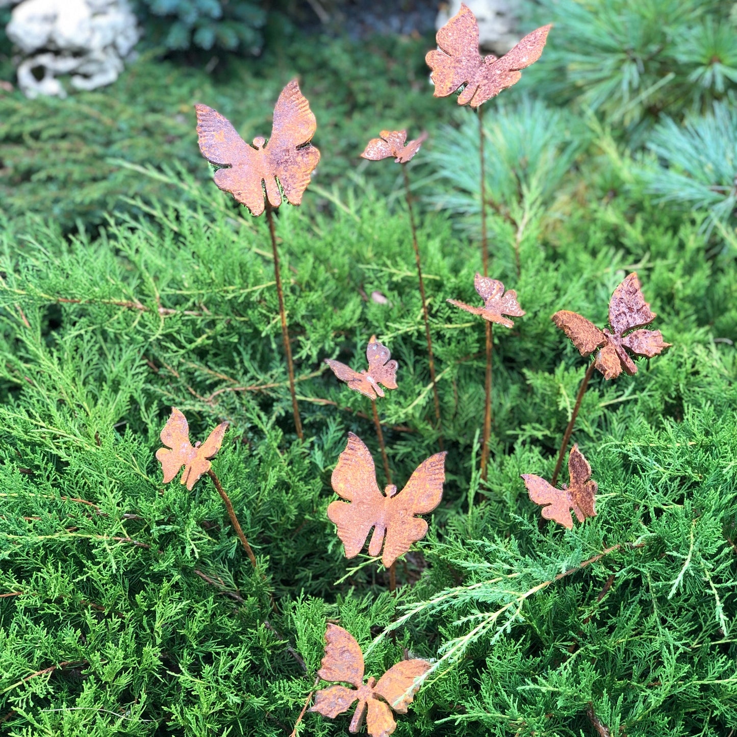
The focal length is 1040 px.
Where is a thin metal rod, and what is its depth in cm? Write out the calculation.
Pixel: (490, 334)
Edge pixels: (481, 107), (484, 479)
Span in the image = √((484 - 481)² + (479 - 107)²) = 372 px
Real span ≈ 35.2 cm
Distance from the camera = focal length × real span / span in the image = 1040 × 35.2 / 372 = 98.4 cm
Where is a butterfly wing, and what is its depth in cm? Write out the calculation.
Pixel: (291, 143)
Edge pixels: (291, 203), (293, 79)
Span in the image = √((293 - 291)² + (203 - 79)²) = 124 px
Real span ≈ 9.9 cm
Distance from the camera = focal length × real span / span in the image = 1040 × 9.9 / 124 = 83.0 cm
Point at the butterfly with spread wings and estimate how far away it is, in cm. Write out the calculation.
Pixel: (262, 155)
Edge pixels: (210, 162), (311, 144)
Span in the image = √((311 - 210)² + (162 - 144)²) = 103 px
Real span ≈ 8.0 cm
Distance from the camera = focal length × real span / span in the image = 1040 × 8.0 / 103 = 80.8 cm
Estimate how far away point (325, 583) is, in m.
1.003
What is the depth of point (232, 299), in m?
1.115
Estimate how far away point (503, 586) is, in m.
0.846
